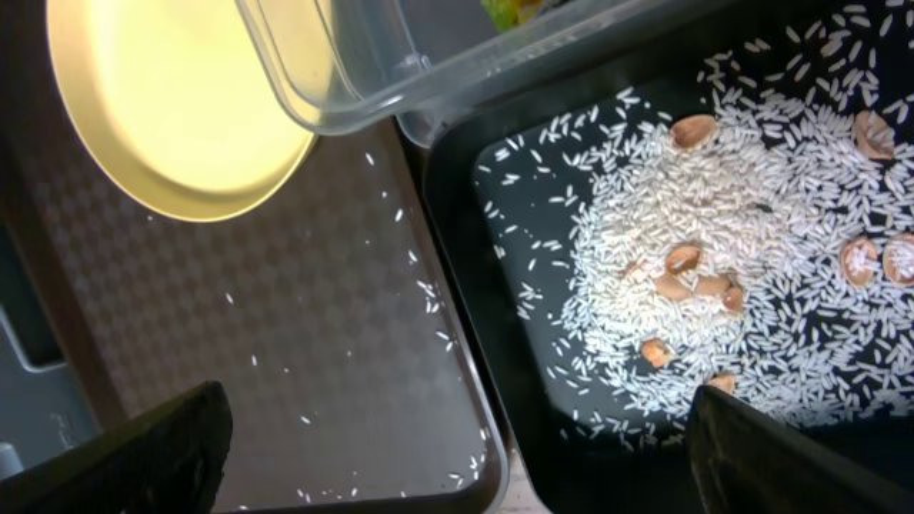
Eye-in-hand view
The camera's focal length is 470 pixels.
Question: left/right distance from the fingertips to the black tray at pixel 589,477
Give it in centimeters.
Answer: right by 6.6

Question: The black tray at pixel 589,477: how far in front of the fingers, along the direction the hand points? Give it in centimeters.
Answer: 8.9

Question: What lateral offset do the fingertips have to make up to be aligned with the yellow plate at pixel 194,142? Give it in centimeters.
Answer: left by 15.1

Question: How far does the hand need to go straight ahead to be even with the yellow plate at pixel 194,142? Give it in centimeters.
Answer: 19.7

Question: Should the gripper go up or down in the onboard camera view so it's aimed squarely at the yellow plate at pixel 194,142?
Answer: up

